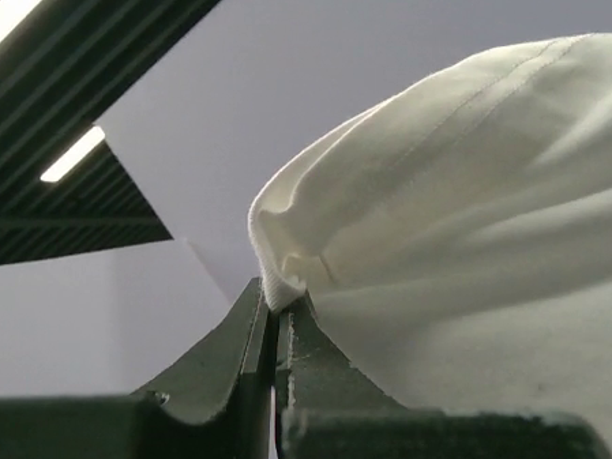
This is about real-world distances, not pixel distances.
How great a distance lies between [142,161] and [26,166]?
7.559ft

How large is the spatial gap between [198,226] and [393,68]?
1.413 ft

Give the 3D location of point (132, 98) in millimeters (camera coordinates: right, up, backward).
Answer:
(-328, 248, -994)

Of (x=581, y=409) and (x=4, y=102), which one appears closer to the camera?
(x=581, y=409)

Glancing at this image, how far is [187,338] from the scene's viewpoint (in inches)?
31.07

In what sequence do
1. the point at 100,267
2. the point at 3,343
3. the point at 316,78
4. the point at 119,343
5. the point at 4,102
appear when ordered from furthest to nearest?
1. the point at 4,102
2. the point at 316,78
3. the point at 100,267
4. the point at 119,343
5. the point at 3,343

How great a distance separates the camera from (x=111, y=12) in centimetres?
235.6

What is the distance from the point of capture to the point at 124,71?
2745mm

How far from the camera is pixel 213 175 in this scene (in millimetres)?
937

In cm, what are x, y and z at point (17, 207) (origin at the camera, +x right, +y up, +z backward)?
(-176.7, 13.5, -322.7)

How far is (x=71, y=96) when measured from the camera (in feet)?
8.654

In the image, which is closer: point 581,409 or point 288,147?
point 581,409

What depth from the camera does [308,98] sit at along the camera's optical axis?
2.852 feet

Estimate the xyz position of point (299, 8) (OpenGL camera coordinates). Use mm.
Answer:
(-12, 369, -868)

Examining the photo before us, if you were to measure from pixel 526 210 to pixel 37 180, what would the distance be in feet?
10.895

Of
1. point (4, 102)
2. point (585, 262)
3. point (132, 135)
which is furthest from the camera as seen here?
point (4, 102)

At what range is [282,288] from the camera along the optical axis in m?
0.128

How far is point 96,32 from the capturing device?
2.362 metres

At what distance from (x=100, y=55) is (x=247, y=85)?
1.983m

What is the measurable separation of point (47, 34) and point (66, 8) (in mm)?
148

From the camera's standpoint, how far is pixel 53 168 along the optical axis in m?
3.046

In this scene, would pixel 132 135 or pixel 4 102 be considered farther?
pixel 4 102

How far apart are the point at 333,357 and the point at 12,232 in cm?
374.9
